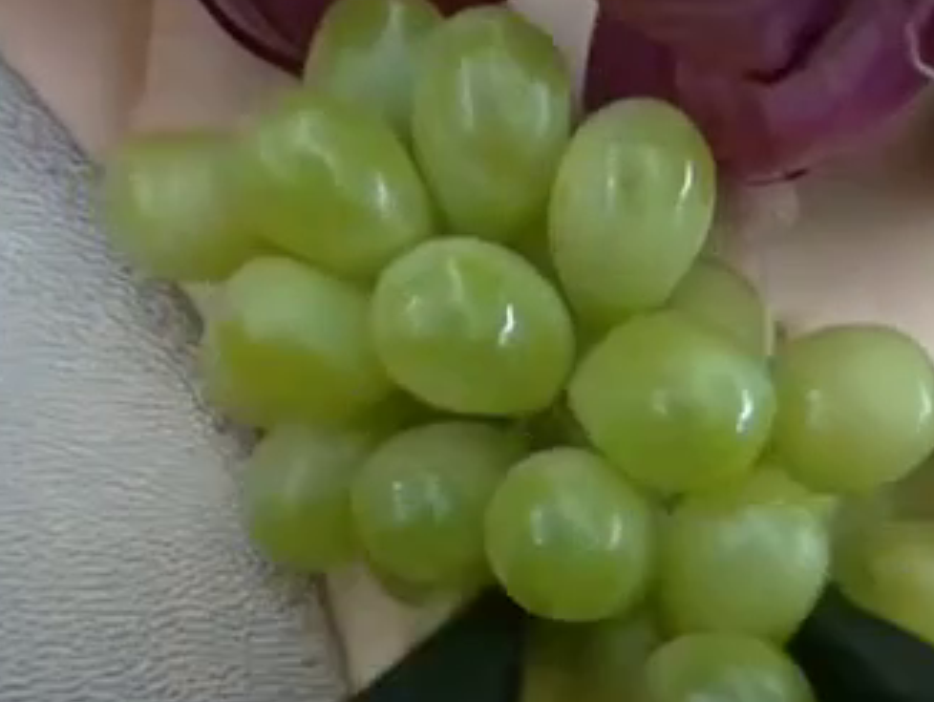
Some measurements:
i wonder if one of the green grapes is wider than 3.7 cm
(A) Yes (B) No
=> B
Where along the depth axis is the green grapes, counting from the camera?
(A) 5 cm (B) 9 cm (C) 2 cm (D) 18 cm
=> B
